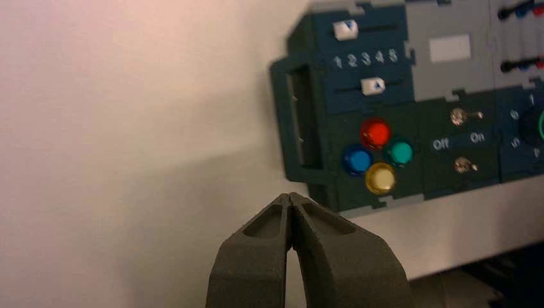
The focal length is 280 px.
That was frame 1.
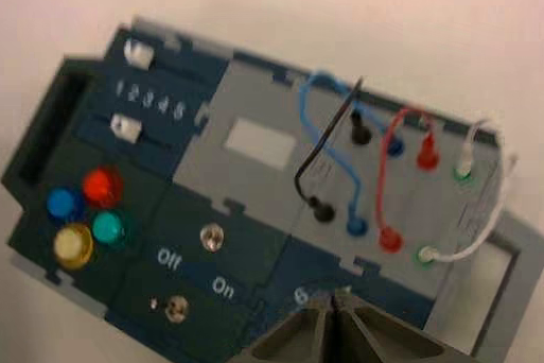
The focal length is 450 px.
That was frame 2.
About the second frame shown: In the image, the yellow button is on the left.
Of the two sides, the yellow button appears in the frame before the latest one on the right.
